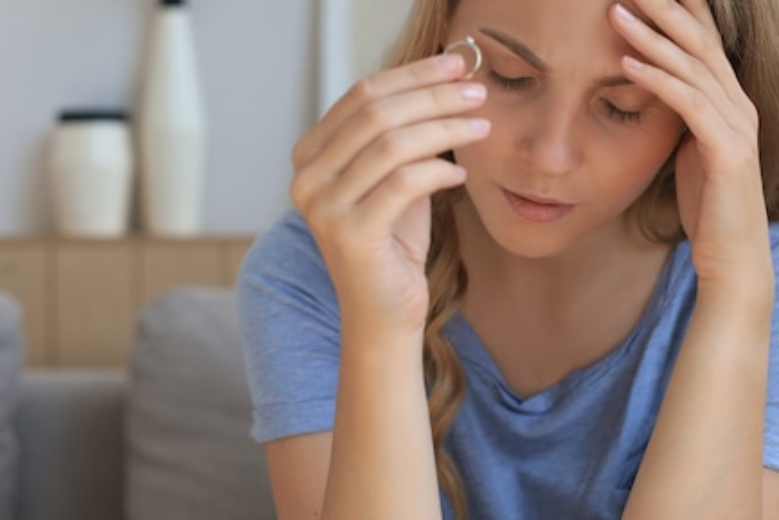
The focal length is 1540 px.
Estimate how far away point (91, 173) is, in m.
2.908
